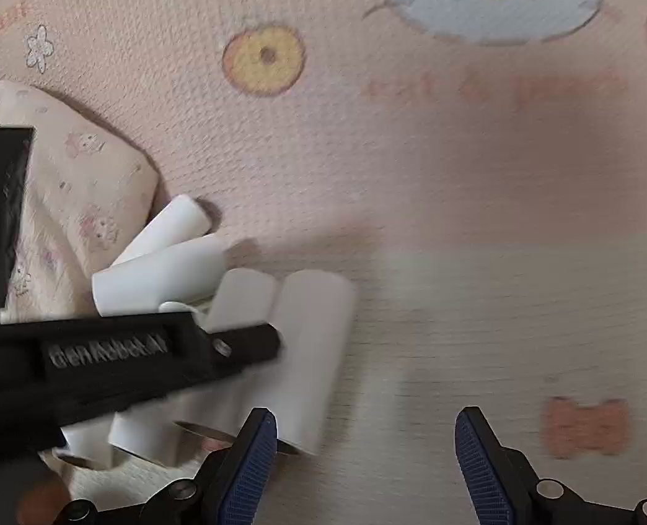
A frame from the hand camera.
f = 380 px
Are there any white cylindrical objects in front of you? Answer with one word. Yes
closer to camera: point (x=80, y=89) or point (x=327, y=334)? point (x=327, y=334)
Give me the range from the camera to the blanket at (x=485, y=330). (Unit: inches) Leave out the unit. 8.3
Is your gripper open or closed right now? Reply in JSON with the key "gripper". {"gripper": "open"}
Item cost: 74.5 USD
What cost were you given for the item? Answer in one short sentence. The item costs 74.5 USD.
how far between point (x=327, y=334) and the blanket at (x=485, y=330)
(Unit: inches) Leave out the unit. 3.7
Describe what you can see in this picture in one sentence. Several white cylindrical rolls lie in a pile on a pale pink and cream patterned surface, next to a piece of printed fabric, with black gripper parts in the foreground.
